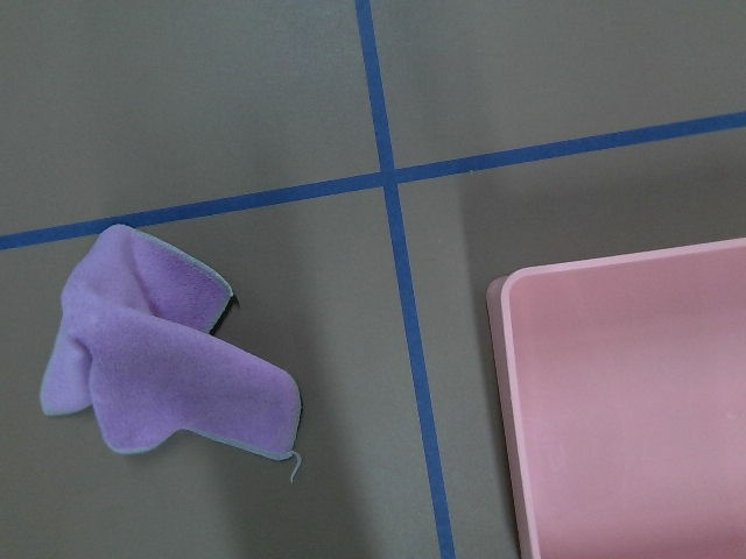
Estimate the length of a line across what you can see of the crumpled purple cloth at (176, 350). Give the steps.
Physical size ~ 14.5 cm
Edges: (60, 325), (291, 376)
Apparent size = sqrt((291 - 60)**2 + (376 - 325)**2) = 237 px
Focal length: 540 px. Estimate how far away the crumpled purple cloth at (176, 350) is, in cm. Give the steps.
Depth = focal length * physical size / apparent size = 540 * 14.5 / 237 = 33.0 cm
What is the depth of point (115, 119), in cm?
38.0
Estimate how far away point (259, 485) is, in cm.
38.4
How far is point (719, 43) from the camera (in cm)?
36.3
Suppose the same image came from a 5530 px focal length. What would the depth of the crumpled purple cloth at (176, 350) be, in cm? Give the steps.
Depth = focal length * physical size / apparent size = 5530 * 14.5 / 237 = 338.3 cm
